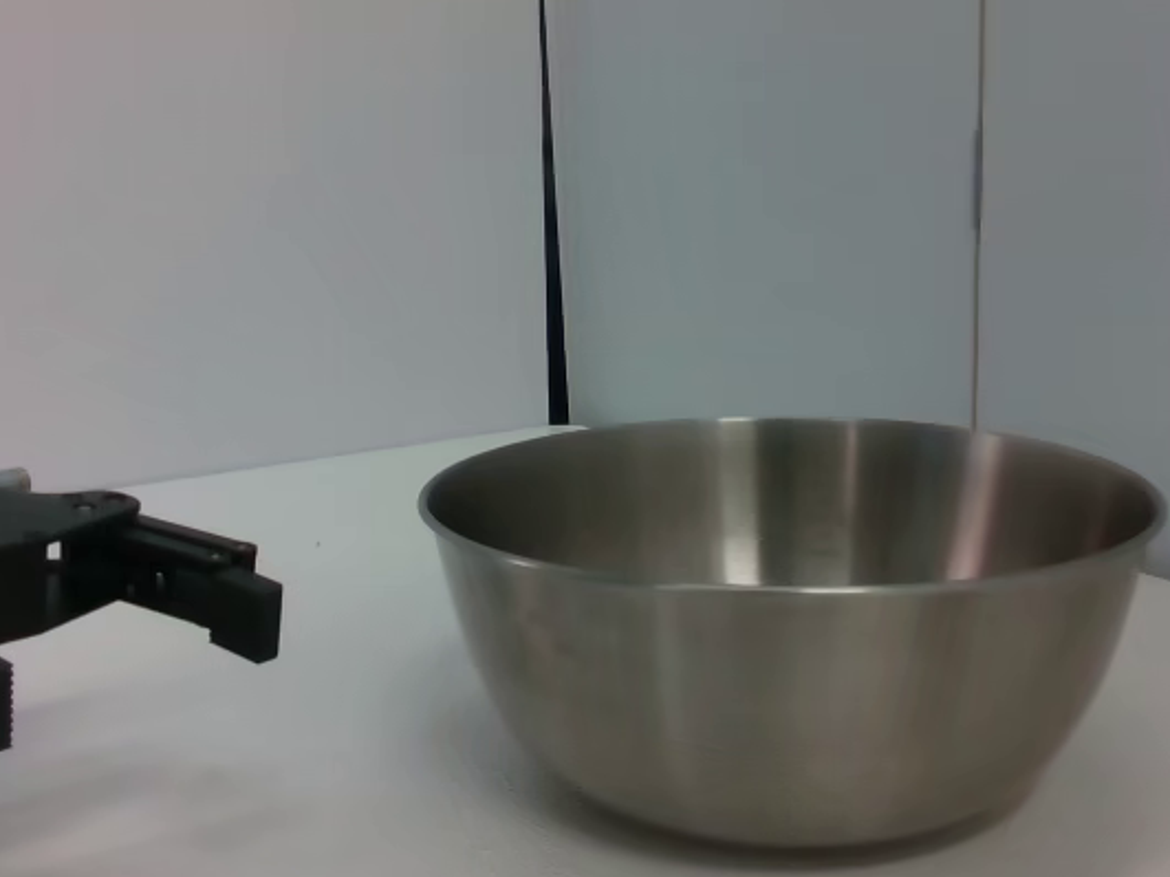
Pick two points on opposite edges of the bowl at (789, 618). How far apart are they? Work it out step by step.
True size ≈ 17.6 cm
Edge pixels: (466, 634), (1120, 634)
Apparent size = 1120 − 466 = 654 px
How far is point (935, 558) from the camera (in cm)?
46.4
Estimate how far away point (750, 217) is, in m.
0.810
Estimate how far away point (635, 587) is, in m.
0.323
